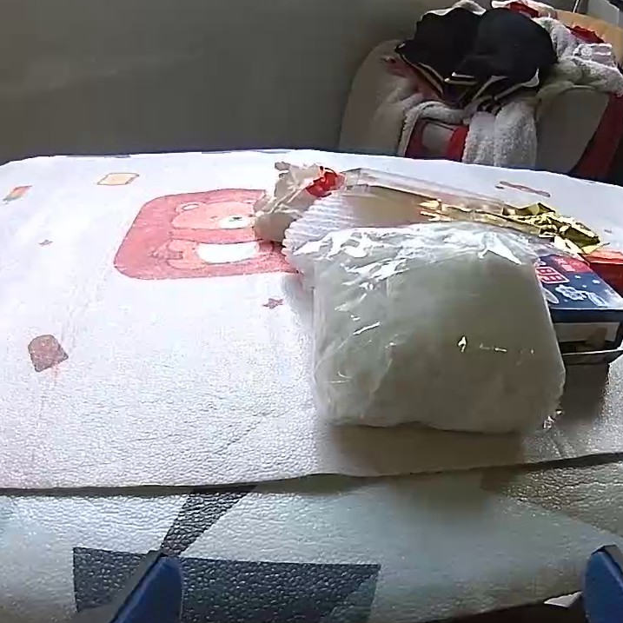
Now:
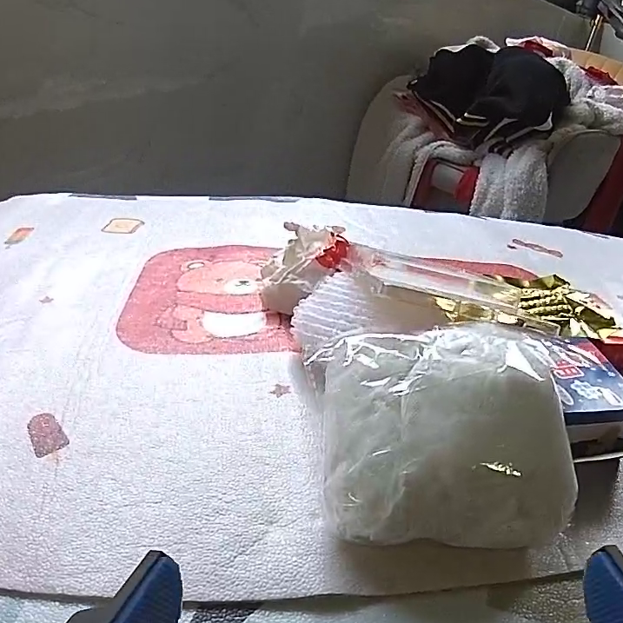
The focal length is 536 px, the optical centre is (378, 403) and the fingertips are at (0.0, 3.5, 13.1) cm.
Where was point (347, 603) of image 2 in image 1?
[339, 484]
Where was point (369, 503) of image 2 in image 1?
[358, 378]
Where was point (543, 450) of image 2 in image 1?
[527, 331]
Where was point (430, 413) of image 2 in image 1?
[414, 291]
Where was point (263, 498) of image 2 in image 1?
[257, 393]
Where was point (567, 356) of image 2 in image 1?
[552, 266]
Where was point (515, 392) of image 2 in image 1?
[497, 274]
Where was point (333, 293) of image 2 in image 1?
[322, 213]
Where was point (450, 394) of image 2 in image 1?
[433, 275]
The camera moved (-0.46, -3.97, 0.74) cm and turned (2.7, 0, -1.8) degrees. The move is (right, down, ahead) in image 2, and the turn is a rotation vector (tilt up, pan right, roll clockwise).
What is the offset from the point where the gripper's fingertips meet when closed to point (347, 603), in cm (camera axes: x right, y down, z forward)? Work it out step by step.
Same point in image 1: (339, 484)
Lens distortion: too large to triangulate
Depth ~ 21.3 cm
Right of the camera ~ -1.3 cm
Down from the camera ~ 8.4 cm
Offset = (right, down, depth) - fingertips = (-1.3, 8.4, 21.3) - (0.0, 3.5, 13.1) = (-1.3, 4.9, 8.2) cm
Between the fingers? no
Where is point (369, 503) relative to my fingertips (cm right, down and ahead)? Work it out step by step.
Same point in image 1: (358, 378)
Lens distortion: small
With the camera's turn undone = (358, 378) rotated by (-2.7, 0, 1.8) degrees = (358, 403)
Disparity in y = 403 - 503 = -100 px
Pixels from centre = 403 - 403 = 0 px
Depth = (focal length * move down - pixels from centre * move ahead) / disparity = (536 * (-3.97) - 0 * 0.74) / (-100) = (-2127.92 - 0) / (-100) = -2127.92 / (-100) = 21.3 cm
Right of the camera = (x - centre x) * depth / focal length = (369 - 378) * 21.3 / 536 = -0.4 cm
Down from the camera = (y - centre y) * depth / focal length = (503 - 403) * 21.3 / 536 = 4.0 cm
Offset = (right, down, depth) - fingertips = (-0.4, 4.0, 21.3) - (0.0, 3.5, 13.1) = (-0.4, 0.5, 8.2) cm
Between the fingers? no
